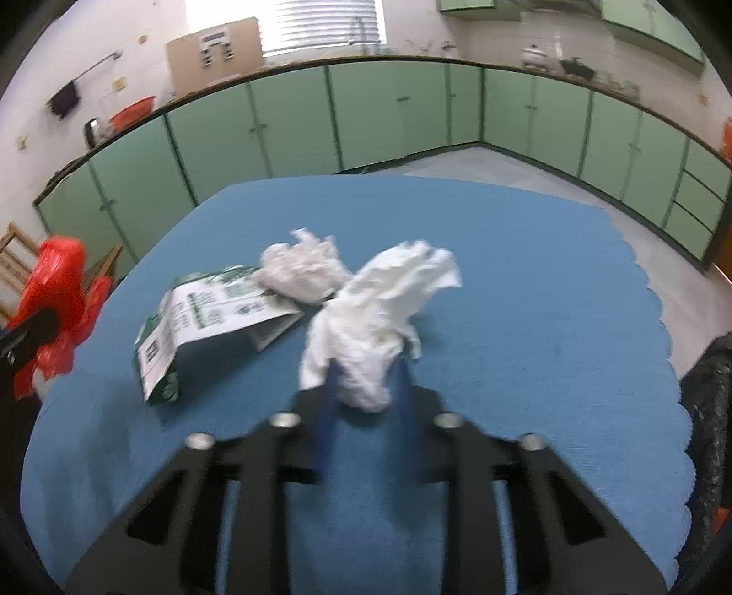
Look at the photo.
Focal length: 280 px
What's the camera depth reading for the white crumpled tissue wad at pixel (380,316) in mm? No need to be exact. Write numbers in words. Answer: one hundred forty-one millimetres
What's the range from the camera to the spot at (330,539) in mm? No need to be exact. Write numbers in words. Answer: eighty-nine millimetres
What distance is the spot at (497,128) from the camera at in mm? No need to be exact. Write numbers in words. Answer: one thousand seven hundred forty-seven millimetres
The spot at (495,93) is further than the spot at (184,274) by how much in mm? No need to be exact. Write numbers in words. Answer: one thousand three hundred eight millimetres
For this image, determine the depth of the spot at (334,211). [mm] No need to be exact. Write numbers in words. Answer: two hundred eighty millimetres
